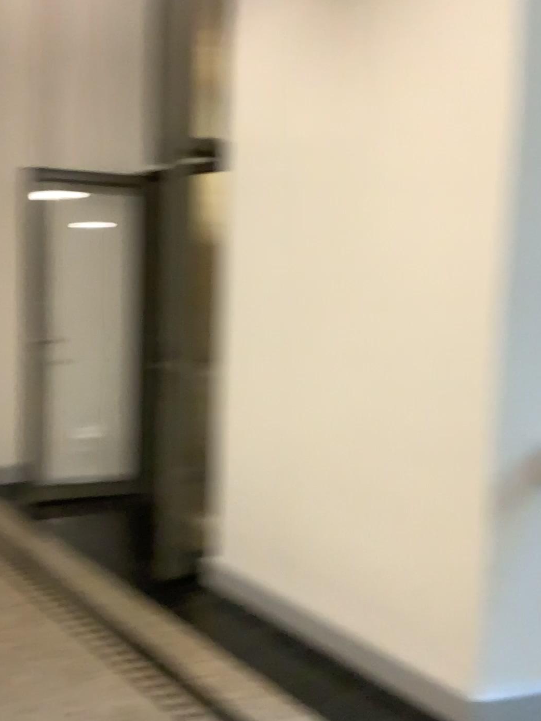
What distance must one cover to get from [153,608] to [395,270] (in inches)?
73.9

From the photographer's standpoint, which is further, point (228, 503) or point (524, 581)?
point (228, 503)

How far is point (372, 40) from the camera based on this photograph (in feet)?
9.97

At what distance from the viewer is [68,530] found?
4.67 meters

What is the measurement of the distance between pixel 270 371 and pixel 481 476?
1.16 metres

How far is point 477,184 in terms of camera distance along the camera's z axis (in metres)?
2.69

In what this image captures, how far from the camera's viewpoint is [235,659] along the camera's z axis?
321 centimetres

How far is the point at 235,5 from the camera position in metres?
3.74

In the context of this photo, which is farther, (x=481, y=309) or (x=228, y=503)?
(x=228, y=503)

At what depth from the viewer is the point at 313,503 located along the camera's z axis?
3380 mm

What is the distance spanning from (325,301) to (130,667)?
62.1 inches

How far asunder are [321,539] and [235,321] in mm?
1072

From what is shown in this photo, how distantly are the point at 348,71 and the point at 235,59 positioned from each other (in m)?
0.78

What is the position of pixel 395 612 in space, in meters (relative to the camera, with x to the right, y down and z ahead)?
(0.45, 0.91, 3.02)

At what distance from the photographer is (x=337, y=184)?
3.21 m

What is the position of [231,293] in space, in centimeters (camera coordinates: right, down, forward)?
(-18, -31, 383)

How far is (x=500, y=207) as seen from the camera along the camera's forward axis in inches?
103

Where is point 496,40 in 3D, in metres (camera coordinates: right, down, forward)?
(0.71, -1.00, 2.62)

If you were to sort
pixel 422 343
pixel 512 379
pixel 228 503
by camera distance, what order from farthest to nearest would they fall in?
pixel 228 503 → pixel 422 343 → pixel 512 379

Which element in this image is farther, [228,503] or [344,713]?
[228,503]

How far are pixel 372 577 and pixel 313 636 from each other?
1.39ft

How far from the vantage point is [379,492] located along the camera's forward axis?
10.1 ft

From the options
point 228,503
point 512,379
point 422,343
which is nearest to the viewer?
point 512,379
